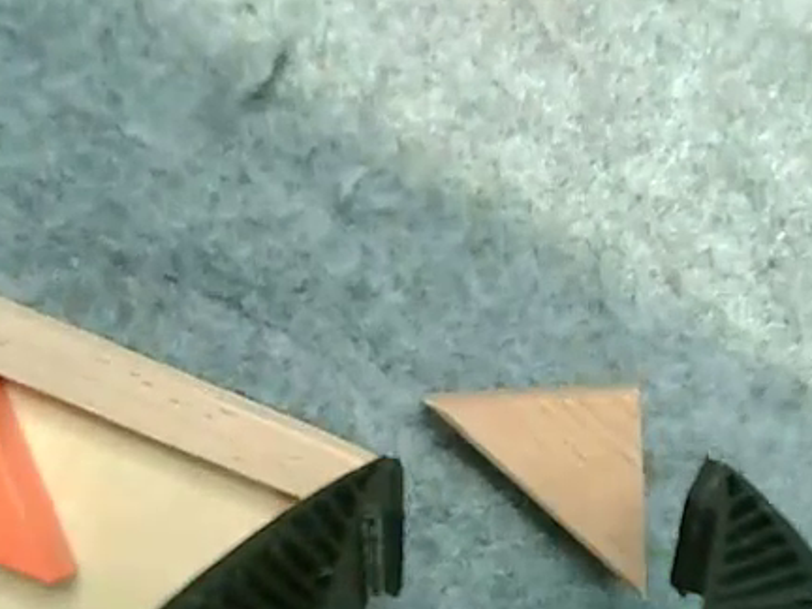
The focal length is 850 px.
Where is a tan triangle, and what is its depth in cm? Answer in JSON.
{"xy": [570, 457], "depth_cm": 13.6}
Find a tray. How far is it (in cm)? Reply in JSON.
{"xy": [121, 386], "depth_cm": 13.3}
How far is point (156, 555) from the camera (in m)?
0.142
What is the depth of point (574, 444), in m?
0.136
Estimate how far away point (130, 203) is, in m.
0.139
